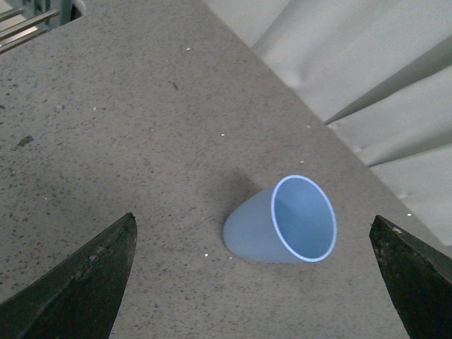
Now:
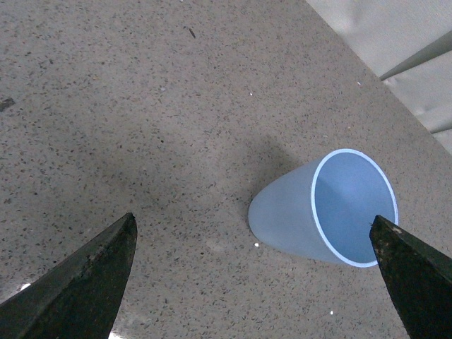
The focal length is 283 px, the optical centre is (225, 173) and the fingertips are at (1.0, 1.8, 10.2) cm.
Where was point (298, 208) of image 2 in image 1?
[262, 223]
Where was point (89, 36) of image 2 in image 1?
[94, 87]
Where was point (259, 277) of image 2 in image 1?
[233, 285]
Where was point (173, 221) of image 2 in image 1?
[161, 237]
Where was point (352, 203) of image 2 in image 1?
[304, 219]
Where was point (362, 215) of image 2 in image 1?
[312, 228]
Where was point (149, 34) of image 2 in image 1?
[141, 86]
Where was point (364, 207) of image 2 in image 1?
[313, 222]
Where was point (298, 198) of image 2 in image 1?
[262, 213]
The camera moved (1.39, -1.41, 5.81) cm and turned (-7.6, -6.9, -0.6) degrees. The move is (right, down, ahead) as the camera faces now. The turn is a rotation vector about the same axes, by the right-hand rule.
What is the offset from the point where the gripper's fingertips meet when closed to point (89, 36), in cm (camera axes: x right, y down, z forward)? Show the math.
In image 1: (94, 87)
Lens distortion: small
Without the rotation = (94, 87) rotated by (7.6, 6.9, 0.6) degrees = (129, 48)
Parallax in x = 129 − 89 = 40 px
Pixels from centre = 129 − 225 = -96 px
Depth = (focal length × move right − pixels from centre × move ahead) ÷ parallax = (283 × 1.39 − (-96) × 5.81) ÷ 40 = (393.37 − (-557.76)) ÷ 40 = 951.13 ÷ 40 = 23.8 cm
Right of the camera ≈ -11.6 cm
Down from the camera ≈ -11.7 cm
From the fingertips = (right, down, depth) − fingertips = (-11.6, -11.7, 23.8) − (1.0, 1.8, 10.2) = (-12.6, -13.5, 13.6) cm
Is that point where the fingertips would close? no
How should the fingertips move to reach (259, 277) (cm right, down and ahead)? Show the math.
In image 1: (233, 285)
Lens distortion: small
Without the rotation = (233, 285) rotated by (7.6, 6.9, 0.6) degrees = (265, 245)
Parallax in y = 245 − 277 = -32 px
Pixels from centre = 245 − 173 = 72 px
Depth = (focal length × move down − pixels from centre × move ahead) ÷ parallax = (283 × (-1.41) − 72 × 5.81) ÷ (-32) = (-399.03 − 418.32) ÷ (-32) = -817.35 ÷ (-32) = 25.5 cm
Right of the camera = (x − centre x) × depth ÷ focal length = (259 − 225) × 25.5 ÷ 283 = 3.1 cm
Down from the camera = (y − centre y) × depth ÷ focal length = (277 − 173) × 25.5 ÷ 283 = 9.4 cm
From the fingertips = (right, down, depth) − fingertips = (3.1, 9.4, 25.5) − (1.0, 1.8, 10.2) = (2.1, 7.6, 15.3) cm
Is that point where the fingertips would close? no
